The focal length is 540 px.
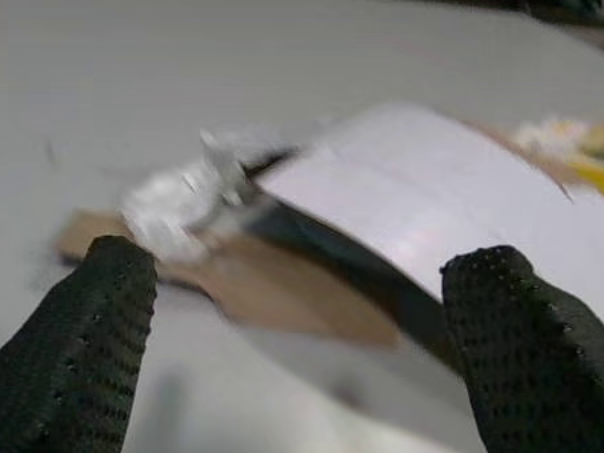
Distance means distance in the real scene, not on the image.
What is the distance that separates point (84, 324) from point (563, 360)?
0.062 m

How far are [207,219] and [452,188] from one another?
118 millimetres

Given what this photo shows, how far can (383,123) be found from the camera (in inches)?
11.54

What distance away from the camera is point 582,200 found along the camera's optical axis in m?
0.272

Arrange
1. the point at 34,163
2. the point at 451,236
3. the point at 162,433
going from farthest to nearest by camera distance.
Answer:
the point at 34,163 → the point at 451,236 → the point at 162,433

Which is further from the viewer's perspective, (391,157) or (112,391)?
(391,157)

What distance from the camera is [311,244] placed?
0.900 ft

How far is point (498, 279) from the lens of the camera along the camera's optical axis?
0.090 meters

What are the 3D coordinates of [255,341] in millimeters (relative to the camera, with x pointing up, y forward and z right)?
(-47, 220, -19)

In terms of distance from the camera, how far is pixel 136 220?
0.247 meters

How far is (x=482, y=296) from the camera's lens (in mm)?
94

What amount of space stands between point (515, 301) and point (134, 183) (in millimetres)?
242

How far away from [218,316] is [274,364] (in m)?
0.032

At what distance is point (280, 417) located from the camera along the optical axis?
0.195 m

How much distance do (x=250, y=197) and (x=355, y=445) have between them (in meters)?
0.146

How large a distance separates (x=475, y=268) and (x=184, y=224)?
181mm

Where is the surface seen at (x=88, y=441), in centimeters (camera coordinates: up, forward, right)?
(-2.7, 6.7, -2.7)

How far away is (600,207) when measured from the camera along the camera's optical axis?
274 millimetres

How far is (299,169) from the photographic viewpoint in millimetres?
243

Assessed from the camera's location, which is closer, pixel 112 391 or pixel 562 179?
pixel 112 391

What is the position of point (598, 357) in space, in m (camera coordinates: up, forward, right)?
(-0.016, 0.069, 0.036)

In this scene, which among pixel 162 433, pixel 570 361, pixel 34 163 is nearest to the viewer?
pixel 570 361

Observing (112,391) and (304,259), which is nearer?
(112,391)
